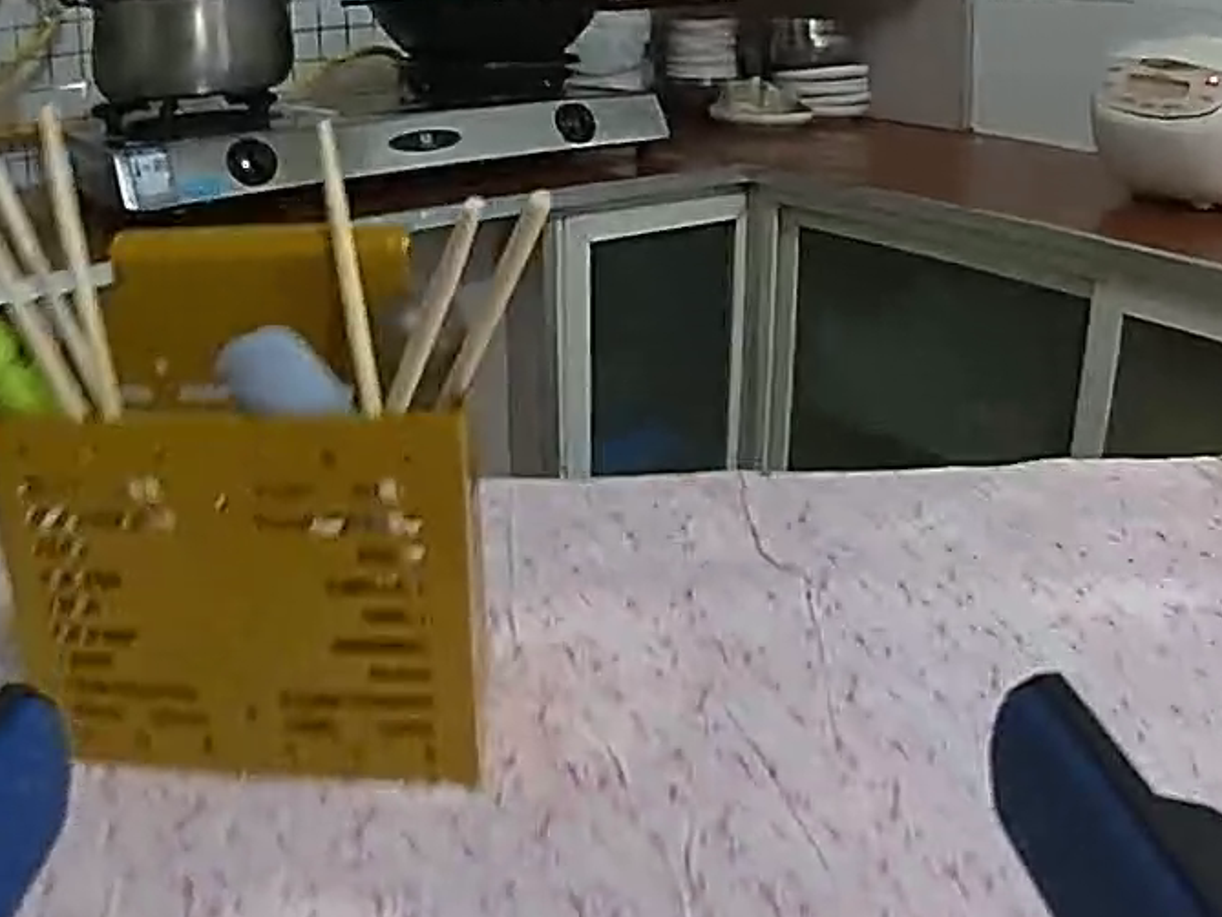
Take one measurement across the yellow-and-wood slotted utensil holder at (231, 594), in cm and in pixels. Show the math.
Actual size ≈ 18.2 cm
Opposite edges: (231, 229), (231, 773)
Apparent size = 773 − 229 = 544 px
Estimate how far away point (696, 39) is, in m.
1.88
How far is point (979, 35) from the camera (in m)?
1.70
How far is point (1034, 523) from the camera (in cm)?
48.1
